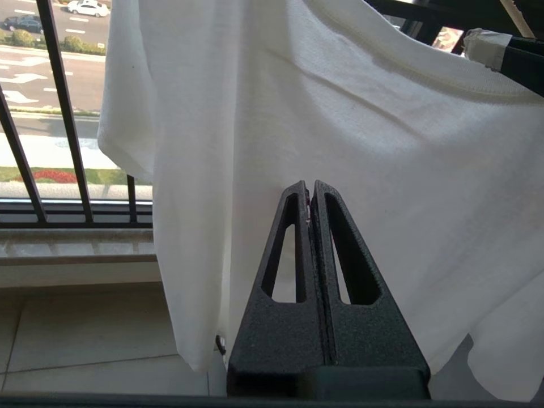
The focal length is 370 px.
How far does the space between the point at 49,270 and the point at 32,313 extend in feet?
0.548

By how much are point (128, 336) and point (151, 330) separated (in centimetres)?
6.7

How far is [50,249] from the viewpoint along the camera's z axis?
0.956 metres

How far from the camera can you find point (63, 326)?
1.066 metres

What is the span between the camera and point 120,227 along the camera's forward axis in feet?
3.398

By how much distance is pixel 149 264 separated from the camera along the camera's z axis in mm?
1069

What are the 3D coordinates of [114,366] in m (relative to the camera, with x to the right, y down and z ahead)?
(-0.452, 0.466, 1.055)

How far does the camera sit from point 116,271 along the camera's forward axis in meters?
1.071

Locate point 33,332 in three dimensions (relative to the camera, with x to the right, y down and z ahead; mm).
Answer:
(-668, 362, 1034)

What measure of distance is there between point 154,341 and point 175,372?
11.2 cm

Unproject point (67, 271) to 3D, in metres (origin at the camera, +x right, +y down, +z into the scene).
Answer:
(-0.563, 0.185, 1.021)

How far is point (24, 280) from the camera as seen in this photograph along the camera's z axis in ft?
3.327

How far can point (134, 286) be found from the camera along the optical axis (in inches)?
46.58

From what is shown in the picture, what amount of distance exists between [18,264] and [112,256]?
227mm

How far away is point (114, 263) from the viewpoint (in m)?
1.046

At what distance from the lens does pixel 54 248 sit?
0.959m
